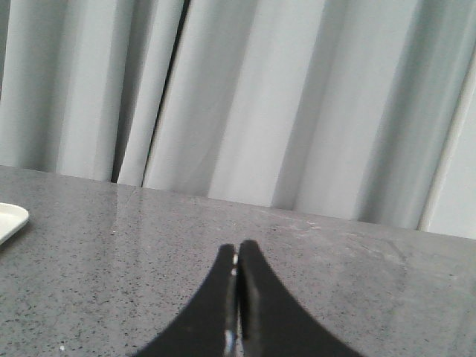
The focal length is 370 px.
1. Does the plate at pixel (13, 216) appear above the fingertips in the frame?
yes
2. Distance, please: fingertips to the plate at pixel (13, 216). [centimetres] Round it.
roughly 39 centimeters
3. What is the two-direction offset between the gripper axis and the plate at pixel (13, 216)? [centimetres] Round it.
25 centimeters left; 12 centimeters down
